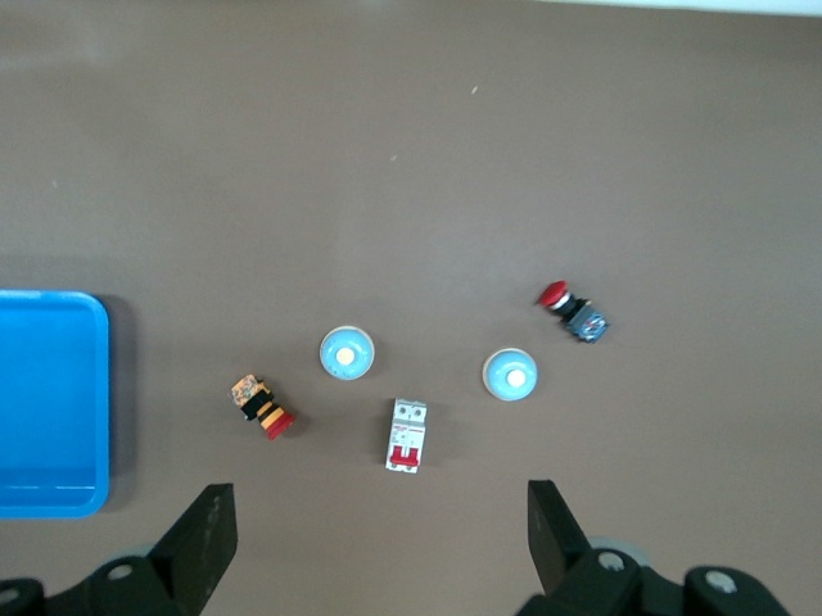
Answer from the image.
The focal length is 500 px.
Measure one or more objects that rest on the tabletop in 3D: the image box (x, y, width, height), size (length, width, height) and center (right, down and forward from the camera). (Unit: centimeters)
- blue round disc: [320, 326, 54, 54]; [5.5, 5.5, 4.1]; [-7.4, 5.2, 58.2] cm
- blue round disc: [483, 348, 55, 54]; [6.1, 5.7, 4.1]; [11.6, 7.7, 58.6] cm
- orange black toy figure: [230, 375, 64, 65]; [7.5, 3.8, 3.4]; [-17.4, 11.4, 58.6] cm

